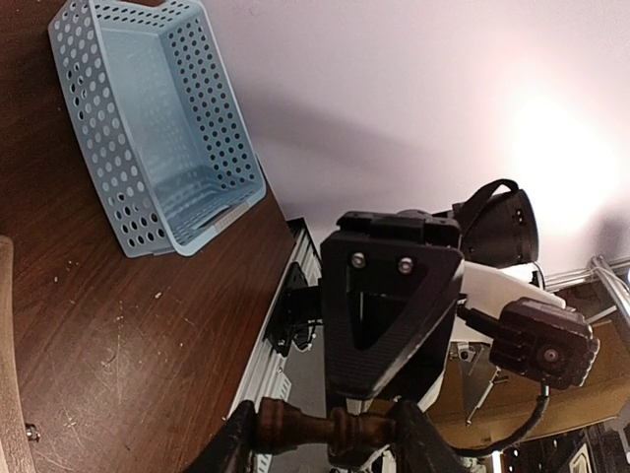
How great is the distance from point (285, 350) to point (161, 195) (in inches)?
13.17

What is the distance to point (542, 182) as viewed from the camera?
0.598m

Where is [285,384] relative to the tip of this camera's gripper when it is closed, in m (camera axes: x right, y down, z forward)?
(-0.068, 0.190, 0.452)

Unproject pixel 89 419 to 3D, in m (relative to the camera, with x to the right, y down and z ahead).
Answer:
(-0.204, 0.150, 0.211)

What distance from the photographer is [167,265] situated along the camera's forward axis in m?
0.354

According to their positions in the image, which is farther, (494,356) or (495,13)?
(495,13)

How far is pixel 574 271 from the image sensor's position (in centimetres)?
70.0

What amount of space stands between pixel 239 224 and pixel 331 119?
0.275 meters

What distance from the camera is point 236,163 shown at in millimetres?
433

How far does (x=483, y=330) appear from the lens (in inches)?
6.02

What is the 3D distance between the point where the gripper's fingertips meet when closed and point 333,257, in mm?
69

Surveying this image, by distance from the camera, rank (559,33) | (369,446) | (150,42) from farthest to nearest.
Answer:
(559,33)
(150,42)
(369,446)

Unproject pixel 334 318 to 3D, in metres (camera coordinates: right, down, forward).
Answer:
(0.004, 0.026, 0.116)

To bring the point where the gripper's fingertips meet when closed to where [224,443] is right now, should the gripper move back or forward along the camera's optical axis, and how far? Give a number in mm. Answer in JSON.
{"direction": "back", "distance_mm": 25}

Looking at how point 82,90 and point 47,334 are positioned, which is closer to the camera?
point 47,334

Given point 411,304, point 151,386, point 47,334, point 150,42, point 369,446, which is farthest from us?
point 150,42

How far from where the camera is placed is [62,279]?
0.731ft

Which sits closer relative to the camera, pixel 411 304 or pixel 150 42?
pixel 411 304

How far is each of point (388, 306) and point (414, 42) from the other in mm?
543

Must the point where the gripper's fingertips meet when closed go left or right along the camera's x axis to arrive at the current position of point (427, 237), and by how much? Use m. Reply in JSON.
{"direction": "right", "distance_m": 0.050}

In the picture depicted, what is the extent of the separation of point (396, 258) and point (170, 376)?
300mm

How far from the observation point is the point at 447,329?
0.154 metres

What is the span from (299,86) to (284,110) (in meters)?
0.059

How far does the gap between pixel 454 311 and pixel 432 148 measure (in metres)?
0.535

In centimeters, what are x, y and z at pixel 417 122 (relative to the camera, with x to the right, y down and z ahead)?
(17.9, -23.6, 58.7)

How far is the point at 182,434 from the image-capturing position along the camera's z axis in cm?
30.7

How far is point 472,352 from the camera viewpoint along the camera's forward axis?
0.897 metres
